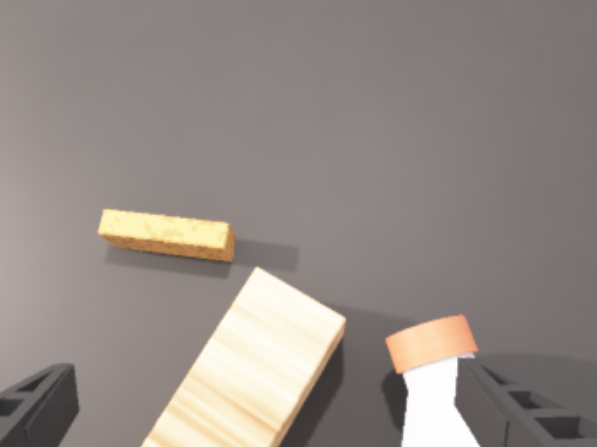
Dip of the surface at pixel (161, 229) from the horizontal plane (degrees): 1
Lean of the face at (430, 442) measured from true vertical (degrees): 41
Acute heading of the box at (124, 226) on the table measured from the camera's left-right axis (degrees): 8
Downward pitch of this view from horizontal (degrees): 69
